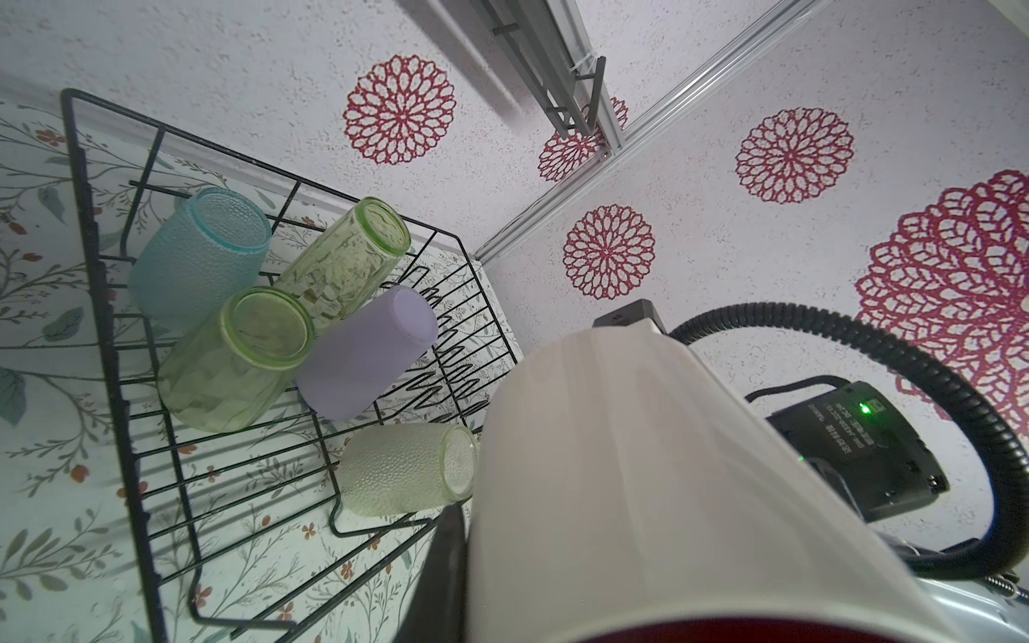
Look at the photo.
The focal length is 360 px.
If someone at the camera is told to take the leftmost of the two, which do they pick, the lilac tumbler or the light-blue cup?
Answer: the light-blue cup
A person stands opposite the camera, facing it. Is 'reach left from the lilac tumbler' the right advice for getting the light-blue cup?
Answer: no
